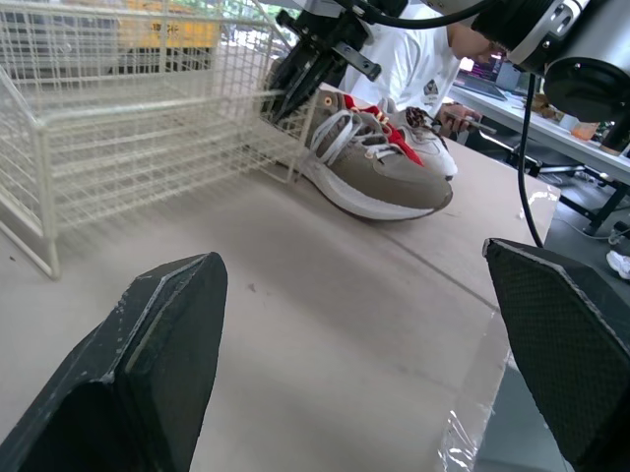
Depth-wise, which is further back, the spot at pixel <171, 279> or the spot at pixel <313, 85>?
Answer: the spot at pixel <313, 85>
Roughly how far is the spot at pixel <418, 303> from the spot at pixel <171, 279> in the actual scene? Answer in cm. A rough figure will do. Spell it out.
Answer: twenty-five centimetres
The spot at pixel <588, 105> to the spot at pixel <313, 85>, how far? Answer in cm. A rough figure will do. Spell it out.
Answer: twenty-one centimetres
